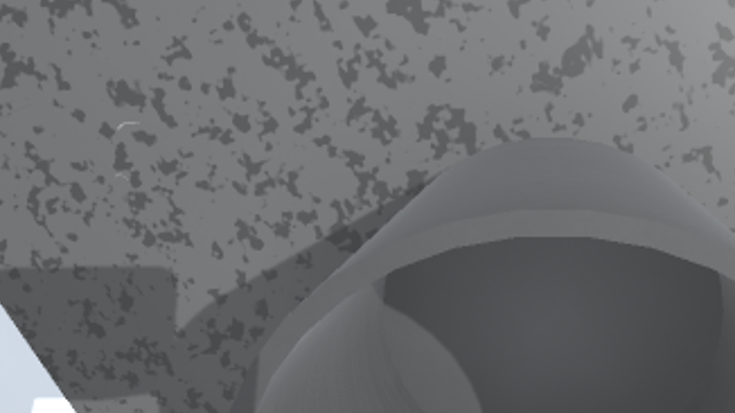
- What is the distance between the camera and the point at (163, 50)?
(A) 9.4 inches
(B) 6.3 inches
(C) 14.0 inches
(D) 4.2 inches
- B
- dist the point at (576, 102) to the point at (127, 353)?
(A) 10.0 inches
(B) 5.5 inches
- B
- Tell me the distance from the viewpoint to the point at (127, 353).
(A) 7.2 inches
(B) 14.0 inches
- A
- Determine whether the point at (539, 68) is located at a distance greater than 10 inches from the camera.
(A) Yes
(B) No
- B
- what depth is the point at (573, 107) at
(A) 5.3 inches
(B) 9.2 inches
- A
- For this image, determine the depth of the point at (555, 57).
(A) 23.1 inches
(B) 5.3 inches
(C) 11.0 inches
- B
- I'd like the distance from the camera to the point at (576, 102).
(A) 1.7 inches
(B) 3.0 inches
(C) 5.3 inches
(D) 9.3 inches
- C
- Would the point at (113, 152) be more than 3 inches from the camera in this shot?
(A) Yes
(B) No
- A
